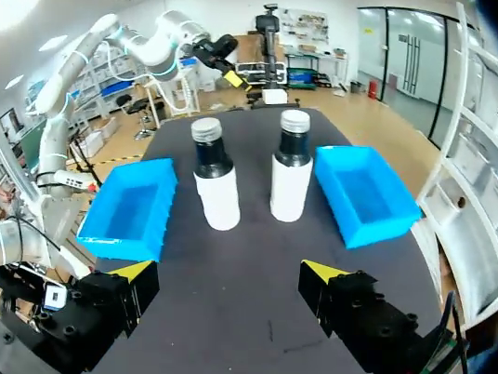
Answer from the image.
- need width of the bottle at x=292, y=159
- 0.061 meters.
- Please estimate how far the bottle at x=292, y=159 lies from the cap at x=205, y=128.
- 0.129 meters.
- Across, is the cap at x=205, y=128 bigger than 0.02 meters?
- Yes.
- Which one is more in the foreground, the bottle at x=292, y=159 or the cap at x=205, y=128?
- The cap.
